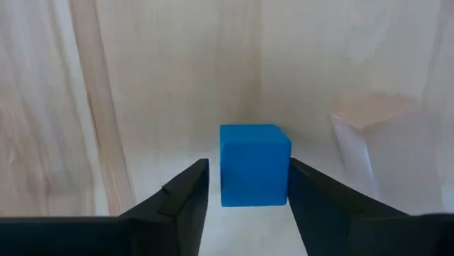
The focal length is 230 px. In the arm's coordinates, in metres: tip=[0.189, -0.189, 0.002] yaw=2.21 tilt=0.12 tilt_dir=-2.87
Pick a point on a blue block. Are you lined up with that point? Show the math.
Blue block: pixel (256, 145)
Spot straight below the gripper: (249, 170)
Gap right in the picture ≈ 0.001 m
Gap up in the picture ≈ 0.017 m
Picture right, in the arm's axes = (cos(yaw), sin(yaw)) = (cos(2.21), sin(2.21)) = (-0.597, 0.803)
Picture up, in the arm's axes = (-sin(yaw), cos(yaw)) = (-0.803, -0.597)
Move = gap right · picture right + gap up · picture up = 0.001 · (-0.597, 0.803) + 0.017 · (-0.803, -0.597) = (-0.014, -0.009) m
New position = tip + move = (0.189, -0.189) + (-0.014, -0.009) = (0.175, -0.198) m
Length of the move = √((-0.014)² + (-0.009)²) = 0.017 m
Lined up (within 0.02 m)? 0.017 < 0.02, so yes
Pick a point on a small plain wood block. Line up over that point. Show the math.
Small plain wood block: pixel (380, 121)
Spot straight below the gripper: (249, 170)
Gap right in the picture ≈ 0.076 m
Gap up in the picture ≈ 0.018 m
Picture right, in the arm's axes = (cos(yaw), sin(yaw)) = (cos(2.21), sin(2.21)) = (-0.597, 0.803)
Picture up, in the arm's axes = (-sin(yaw), cos(yaw)) = (-0.803, -0.597)
Move = gap right · picture right + gap up · picture up = 0.076 · (-0.597, 0.803) + 0.018 · (-0.803, -0.597) = (-0.060, 0.050) m
New position = tip + move = (0.189, -0.189) + (-0.060, 0.050) = (0.129, -0.139) m
Length of the move = √((-0.060)² + 0.050²) = 0.078 m
Lined up before moving (within 0.02 m)? 0.078 ≥ 0.02, so no
